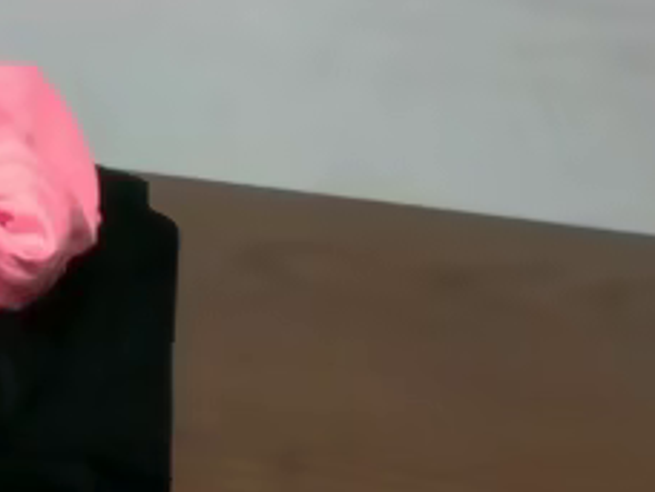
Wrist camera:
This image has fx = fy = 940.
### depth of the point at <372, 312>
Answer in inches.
The depth is 20.2 in.

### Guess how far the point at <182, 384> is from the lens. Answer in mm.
Roughly 417 mm from the viewpoint.

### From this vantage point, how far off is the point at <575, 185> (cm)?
66.6 cm from the camera.

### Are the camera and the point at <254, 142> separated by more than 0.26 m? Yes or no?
Yes

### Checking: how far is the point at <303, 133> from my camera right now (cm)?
The depth is 62.3 cm.

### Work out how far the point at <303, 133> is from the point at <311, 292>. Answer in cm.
Around 14.2 cm, point to point.

